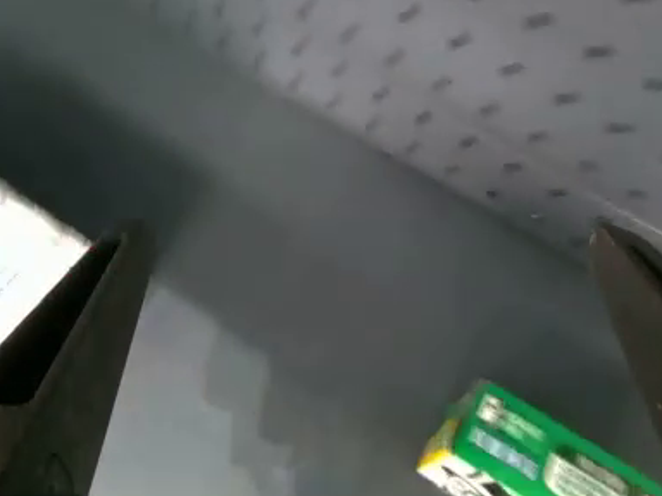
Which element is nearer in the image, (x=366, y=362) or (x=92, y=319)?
(x=92, y=319)

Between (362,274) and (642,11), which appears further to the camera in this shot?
(362,274)

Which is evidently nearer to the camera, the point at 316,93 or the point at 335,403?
the point at 335,403

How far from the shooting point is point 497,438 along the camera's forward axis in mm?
200

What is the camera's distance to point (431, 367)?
257 millimetres

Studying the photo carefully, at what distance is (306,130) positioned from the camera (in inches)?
12.09

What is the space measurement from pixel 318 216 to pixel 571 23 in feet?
0.464

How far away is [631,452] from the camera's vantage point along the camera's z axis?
250 mm

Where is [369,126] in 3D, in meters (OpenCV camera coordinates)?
(0.020, -0.065, 0.300)

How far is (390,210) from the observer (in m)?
0.291

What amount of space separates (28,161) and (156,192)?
6.6 cm

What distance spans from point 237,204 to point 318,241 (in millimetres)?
45

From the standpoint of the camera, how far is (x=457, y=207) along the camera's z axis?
0.973 feet

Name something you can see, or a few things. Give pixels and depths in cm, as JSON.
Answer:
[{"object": "green box", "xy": [562, 477], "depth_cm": 19.5}]

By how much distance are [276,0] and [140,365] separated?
0.181 meters

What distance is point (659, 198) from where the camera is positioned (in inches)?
9.20

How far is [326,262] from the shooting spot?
27.4 centimetres

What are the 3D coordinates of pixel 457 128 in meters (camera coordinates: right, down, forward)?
(0.060, -0.057, 0.268)
